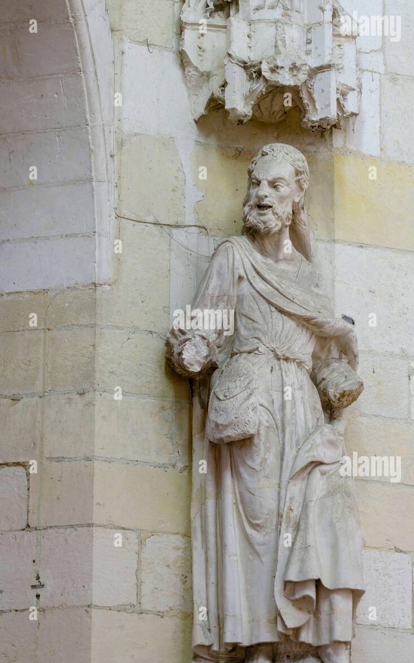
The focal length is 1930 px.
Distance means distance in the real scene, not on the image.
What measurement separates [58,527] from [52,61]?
1775mm

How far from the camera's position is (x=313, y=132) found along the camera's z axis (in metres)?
7.69

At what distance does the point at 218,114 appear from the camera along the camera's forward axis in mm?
7605

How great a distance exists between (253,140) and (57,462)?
1556 millimetres

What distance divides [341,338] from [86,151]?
120 centimetres

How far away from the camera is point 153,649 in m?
6.94

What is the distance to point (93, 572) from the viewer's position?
6879mm

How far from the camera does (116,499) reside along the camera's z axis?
23.0 feet

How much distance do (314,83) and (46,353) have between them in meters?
1.48

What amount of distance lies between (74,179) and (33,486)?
1186mm

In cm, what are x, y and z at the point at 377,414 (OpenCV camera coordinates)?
(66, 32, 748)

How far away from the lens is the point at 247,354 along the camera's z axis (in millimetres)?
7105

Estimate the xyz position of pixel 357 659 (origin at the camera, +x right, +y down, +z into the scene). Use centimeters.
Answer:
(56, 121, 714)

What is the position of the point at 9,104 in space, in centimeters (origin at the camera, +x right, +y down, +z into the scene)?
(-76, -87, 742)

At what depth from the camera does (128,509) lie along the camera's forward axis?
7026 millimetres

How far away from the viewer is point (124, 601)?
693 cm

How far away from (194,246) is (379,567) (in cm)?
141

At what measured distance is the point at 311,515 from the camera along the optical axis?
6847 mm
